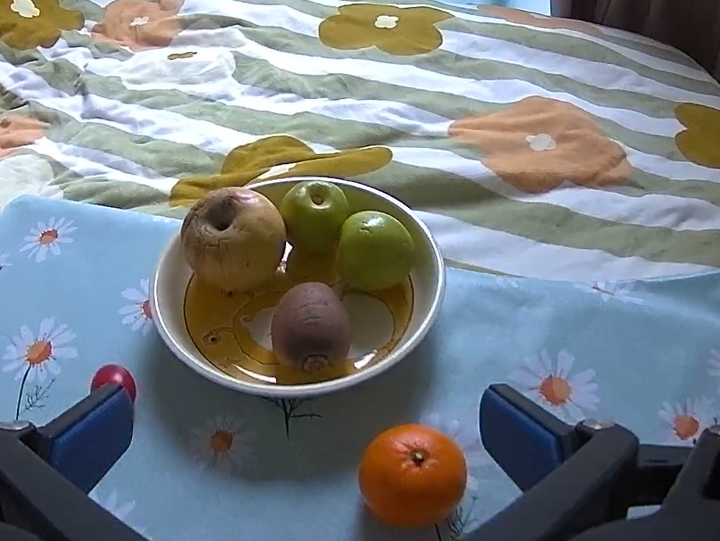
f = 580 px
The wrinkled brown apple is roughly 0.070m across.
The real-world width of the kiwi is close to 0.051m.
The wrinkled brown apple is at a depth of 0.372m.
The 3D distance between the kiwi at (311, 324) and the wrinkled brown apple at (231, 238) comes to 0.078m.
